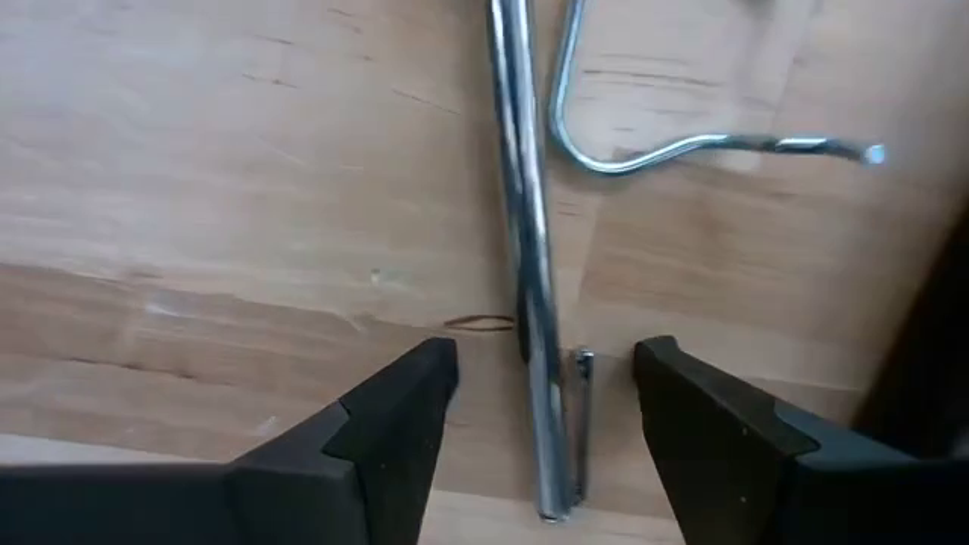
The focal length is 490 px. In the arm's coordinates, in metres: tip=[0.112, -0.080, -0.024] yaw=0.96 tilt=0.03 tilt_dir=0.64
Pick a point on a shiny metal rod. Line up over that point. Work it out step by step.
Shiny metal rod: at (526, 227)
Spot straight below the gripper: (541, 358)
Offset right in the image ~ -0.004 m
Offset up in the image ~ 0.032 m
Image right, in the arm's axes = (cos(yaw), sin(yaw)) = (cos(0.96), sin(0.96)) = (0.574, 0.819)
Image up, in the arm's axes = (-sin(yaw), cos(yaw)) = (-0.819, 0.574)
Move = offset right * image right + offset up * image up = -0.004 * (0.574, 0.819) + 0.032 * (-0.819, 0.574) = (-0.029, 0.015) m
Target = tip + move = (0.112, -0.080) + (-0.029, 0.015) = (0.083, -0.065) m
Length of the move = sqrt((-0.029)**2 + 0.015**2) = 0.033 m
Lined up before the move (within 0.02 m)? 0.033 >= 0.02, so no
